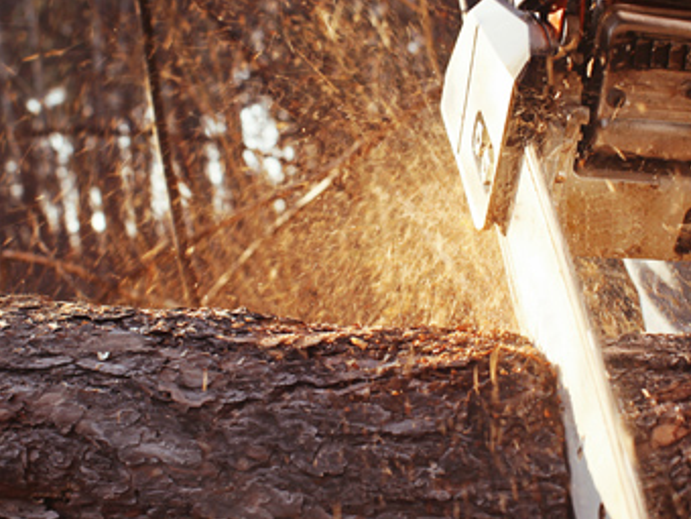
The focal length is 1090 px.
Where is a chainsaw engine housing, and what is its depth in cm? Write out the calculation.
Location: (665, 137)
Endpoints: (641, 257), (689, 13)
Size in the image = sqrt((689 - 641)**2 + (257 - 13)**2) = 249 px
Actual size ~ 17.2 cm
Distance = focal length * actual size / size in the image = 1090 * 17.2 / 249 = 75.3 cm
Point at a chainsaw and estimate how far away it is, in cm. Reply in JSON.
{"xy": [649, 137], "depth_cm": 75.1}
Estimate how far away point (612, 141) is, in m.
0.74
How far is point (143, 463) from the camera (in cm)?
71.2
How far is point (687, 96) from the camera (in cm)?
74.8
